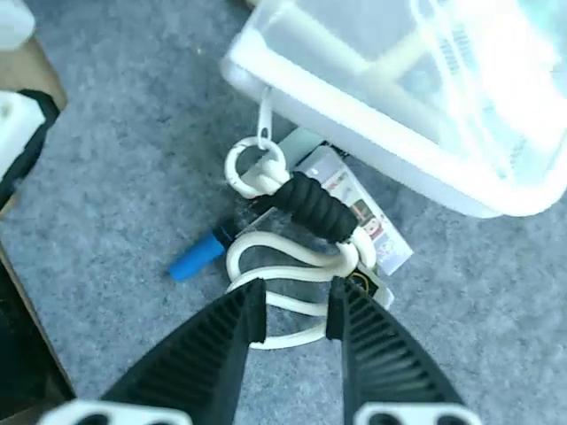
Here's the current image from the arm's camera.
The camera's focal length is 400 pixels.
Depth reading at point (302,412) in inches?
7.5 inches
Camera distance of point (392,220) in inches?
7.3 inches
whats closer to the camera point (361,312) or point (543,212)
point (361,312)
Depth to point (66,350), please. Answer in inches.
6.9 inches
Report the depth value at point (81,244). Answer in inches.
6.8 inches
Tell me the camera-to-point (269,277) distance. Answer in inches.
6.9 inches
